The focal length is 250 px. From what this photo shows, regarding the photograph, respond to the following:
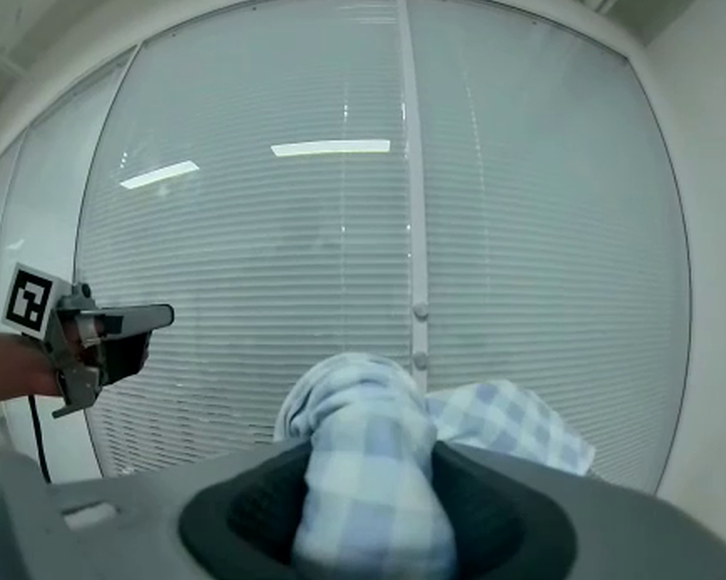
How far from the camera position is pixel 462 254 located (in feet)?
1.818

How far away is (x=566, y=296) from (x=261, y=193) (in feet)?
2.663

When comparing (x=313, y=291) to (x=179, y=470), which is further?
(x=313, y=291)

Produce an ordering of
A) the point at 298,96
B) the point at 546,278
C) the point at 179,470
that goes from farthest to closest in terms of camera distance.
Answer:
the point at 298,96
the point at 546,278
the point at 179,470

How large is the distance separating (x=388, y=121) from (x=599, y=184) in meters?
0.645

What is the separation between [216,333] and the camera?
0.571 m

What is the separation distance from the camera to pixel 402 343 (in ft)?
1.828

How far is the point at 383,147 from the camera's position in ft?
1.930

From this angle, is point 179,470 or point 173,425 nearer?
point 179,470

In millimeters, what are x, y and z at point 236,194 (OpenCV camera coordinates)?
(-318, -244, 594)

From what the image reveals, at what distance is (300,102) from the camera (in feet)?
1.993

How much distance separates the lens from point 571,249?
54.6 centimetres

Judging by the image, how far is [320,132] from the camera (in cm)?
59.9

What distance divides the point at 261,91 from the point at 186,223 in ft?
1.409

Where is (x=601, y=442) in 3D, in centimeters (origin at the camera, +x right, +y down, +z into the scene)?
(72.7, 45.1, 49.8)

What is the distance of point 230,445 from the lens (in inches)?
21.61

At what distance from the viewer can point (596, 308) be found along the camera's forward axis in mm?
532

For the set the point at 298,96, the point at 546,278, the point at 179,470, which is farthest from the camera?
the point at 298,96

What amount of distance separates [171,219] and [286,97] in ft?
1.490

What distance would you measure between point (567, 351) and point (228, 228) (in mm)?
921

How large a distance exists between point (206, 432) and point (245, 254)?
18.75 inches

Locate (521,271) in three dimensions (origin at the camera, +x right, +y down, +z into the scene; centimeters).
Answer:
(38.0, -5.1, 54.7)

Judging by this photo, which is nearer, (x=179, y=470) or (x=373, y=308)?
(x=179, y=470)
